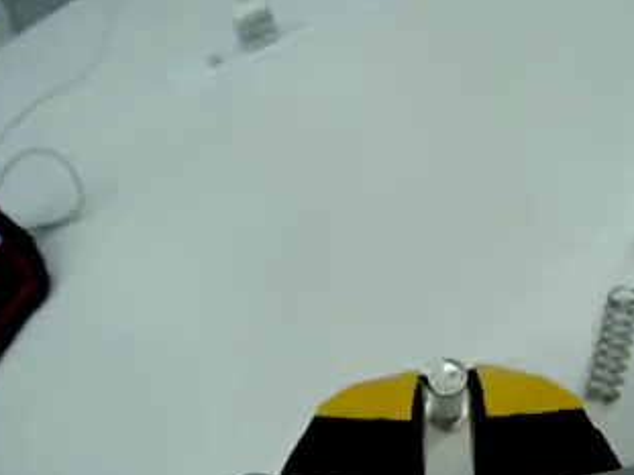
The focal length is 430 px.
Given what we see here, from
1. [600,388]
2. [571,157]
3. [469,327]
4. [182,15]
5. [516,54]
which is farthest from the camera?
[182,15]

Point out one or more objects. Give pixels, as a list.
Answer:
- held pin [443,386]

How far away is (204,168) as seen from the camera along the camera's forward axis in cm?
27.8

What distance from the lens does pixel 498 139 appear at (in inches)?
9.27

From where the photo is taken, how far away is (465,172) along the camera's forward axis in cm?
22.7

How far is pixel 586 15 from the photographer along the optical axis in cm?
30.4

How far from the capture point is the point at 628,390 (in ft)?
0.455

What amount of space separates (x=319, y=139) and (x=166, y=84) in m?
0.181

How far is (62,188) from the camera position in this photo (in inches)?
12.04

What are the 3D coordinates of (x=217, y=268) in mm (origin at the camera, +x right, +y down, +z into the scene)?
(-54, 17, 228)

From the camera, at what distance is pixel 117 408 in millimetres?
192

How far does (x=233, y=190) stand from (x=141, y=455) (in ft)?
0.521

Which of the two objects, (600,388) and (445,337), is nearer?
(600,388)

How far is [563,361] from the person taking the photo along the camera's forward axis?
156mm

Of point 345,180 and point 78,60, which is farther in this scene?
point 78,60

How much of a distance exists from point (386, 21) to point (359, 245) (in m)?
0.237

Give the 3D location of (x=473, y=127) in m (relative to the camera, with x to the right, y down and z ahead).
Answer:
(0.095, -0.067, 0.246)

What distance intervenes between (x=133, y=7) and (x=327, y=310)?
22.48 inches
